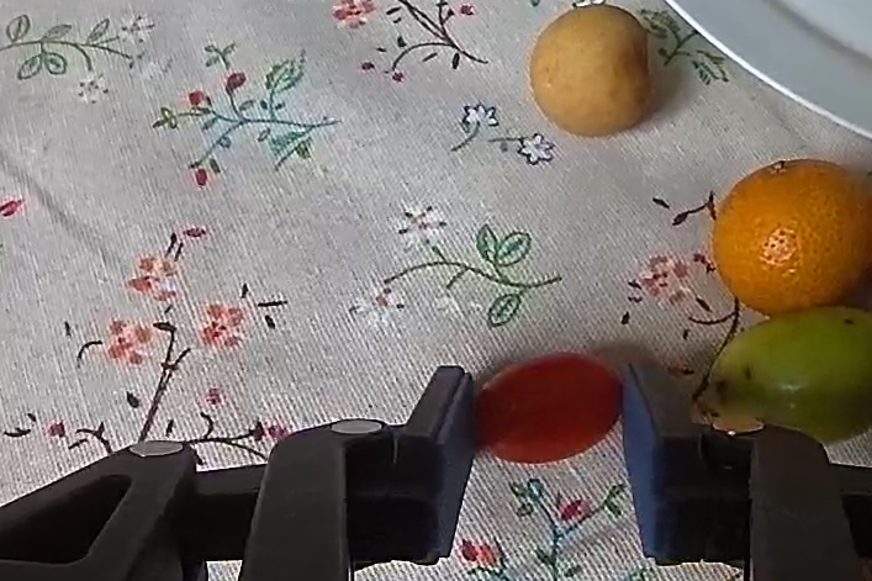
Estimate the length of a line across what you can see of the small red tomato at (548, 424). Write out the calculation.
True size ≈ 2.0 cm
Opposite edges: (548, 355), (548, 463)
Size in the image = 463 − 355 = 108 px
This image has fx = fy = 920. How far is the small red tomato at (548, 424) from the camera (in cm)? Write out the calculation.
Distance = focal length × true size ÷ size in the image = 920 × 2.0 ÷ 108 = 17.0 cm
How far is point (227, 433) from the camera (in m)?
0.161
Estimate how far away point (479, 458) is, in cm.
16.6
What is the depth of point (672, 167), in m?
0.210
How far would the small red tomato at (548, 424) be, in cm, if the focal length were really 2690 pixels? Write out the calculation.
Distance = focal length × true size ÷ size in the image = 2690 × 2.0 ÷ 108 = 49.8 cm
